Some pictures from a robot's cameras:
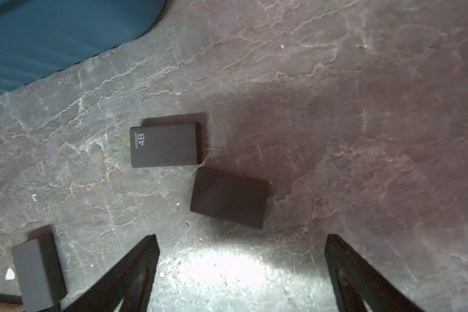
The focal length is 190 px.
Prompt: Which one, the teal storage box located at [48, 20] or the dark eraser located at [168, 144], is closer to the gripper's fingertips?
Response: The dark eraser.

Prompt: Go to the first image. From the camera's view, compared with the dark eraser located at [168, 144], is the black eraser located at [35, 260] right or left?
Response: Left.

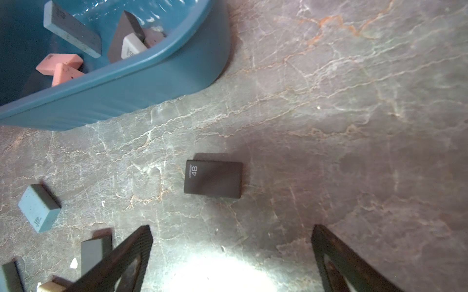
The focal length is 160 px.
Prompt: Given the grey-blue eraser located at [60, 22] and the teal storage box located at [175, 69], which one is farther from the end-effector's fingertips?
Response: The grey-blue eraser.

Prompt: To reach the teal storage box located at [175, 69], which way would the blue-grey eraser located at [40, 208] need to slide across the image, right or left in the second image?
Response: Right.

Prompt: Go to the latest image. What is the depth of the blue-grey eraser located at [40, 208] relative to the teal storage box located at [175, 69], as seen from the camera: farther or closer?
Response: Farther.

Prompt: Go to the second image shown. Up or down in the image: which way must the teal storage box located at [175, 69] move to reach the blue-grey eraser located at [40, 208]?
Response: Down.

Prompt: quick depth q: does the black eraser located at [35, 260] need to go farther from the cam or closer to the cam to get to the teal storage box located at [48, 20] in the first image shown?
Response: Closer.

